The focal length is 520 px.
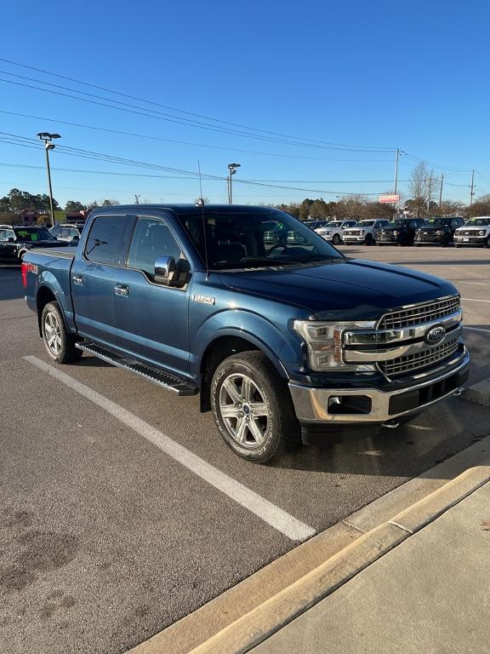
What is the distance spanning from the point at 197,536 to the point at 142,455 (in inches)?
45.2

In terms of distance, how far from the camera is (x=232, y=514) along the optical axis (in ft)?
10.3

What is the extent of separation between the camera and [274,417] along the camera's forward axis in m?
3.45

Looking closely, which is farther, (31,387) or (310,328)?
(31,387)

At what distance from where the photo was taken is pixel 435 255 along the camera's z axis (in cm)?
2488

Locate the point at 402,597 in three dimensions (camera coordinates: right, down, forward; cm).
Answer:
(70, 120, 231)

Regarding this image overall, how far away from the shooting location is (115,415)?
4695 millimetres

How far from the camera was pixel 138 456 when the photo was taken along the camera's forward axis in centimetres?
392

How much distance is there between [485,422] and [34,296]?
17.9 ft

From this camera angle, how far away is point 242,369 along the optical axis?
3.59m

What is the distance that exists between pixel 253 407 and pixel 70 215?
79178 mm

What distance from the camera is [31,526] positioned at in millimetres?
3033

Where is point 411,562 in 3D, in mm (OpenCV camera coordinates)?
(814, 1151, 2539)

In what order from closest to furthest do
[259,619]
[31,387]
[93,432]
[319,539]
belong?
[259,619] < [319,539] < [93,432] < [31,387]

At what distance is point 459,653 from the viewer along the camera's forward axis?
202 centimetres

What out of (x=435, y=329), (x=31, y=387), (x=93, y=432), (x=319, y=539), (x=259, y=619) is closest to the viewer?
(x=259, y=619)

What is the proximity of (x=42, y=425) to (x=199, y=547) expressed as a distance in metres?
2.27

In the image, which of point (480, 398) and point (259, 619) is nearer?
point (259, 619)

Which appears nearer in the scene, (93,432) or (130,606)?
(130,606)

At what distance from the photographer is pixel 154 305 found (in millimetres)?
4402

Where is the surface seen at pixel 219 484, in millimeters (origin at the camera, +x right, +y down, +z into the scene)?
(-175, 1061, 3508)

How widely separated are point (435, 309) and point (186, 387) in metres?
1.97

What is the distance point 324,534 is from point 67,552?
141 cm
